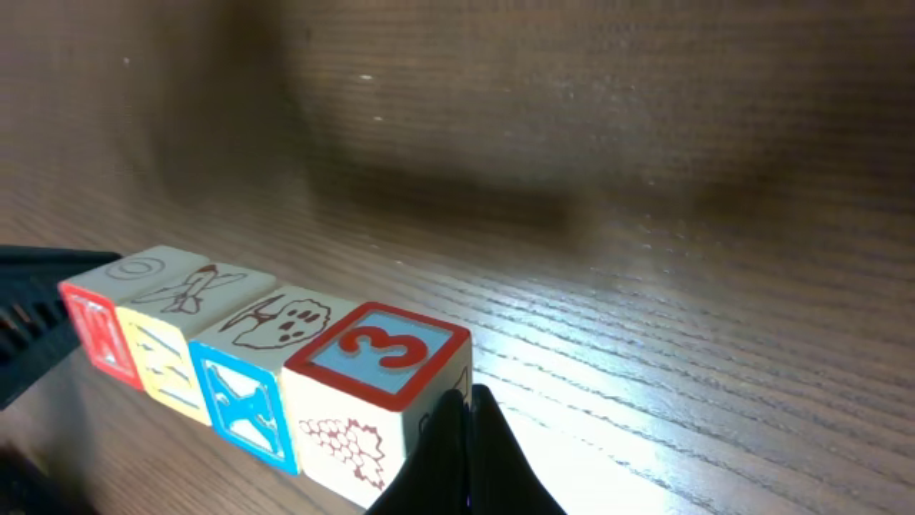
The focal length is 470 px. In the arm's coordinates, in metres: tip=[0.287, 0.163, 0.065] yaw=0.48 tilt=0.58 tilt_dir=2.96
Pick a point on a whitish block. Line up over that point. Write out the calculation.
Whitish block: at (375, 375)
Going straight down, the gripper lands at: (555, 339)
Error right in the picture: about -0.015 m
Error up in the picture: about 0.011 m, after correcting for the viewing angle (in raw pixels, the point is below the landing spot)
Picture right, in the arm's axes = (cos(yaw), sin(yaw)) = (cos(0.48), sin(0.48)) = (0.887, 0.462)
Picture up, in the arm's axes = (-sin(yaw), cos(yaw)) = (-0.462, 0.887)
Move = error right * picture right + error up * picture up = -0.015 * (0.887, 0.462) + 0.011 * (-0.462, 0.887) = (-0.018, 0.003) m
New position = tip + move = (0.287, 0.163) + (-0.018, 0.003) = (0.269, 0.166) m
Distance to move = sqrt((-0.018)^2 + 0.003^2) = 0.018 m
Already lined up (within 0.02 m)? 0.018 < 0.02, so yes
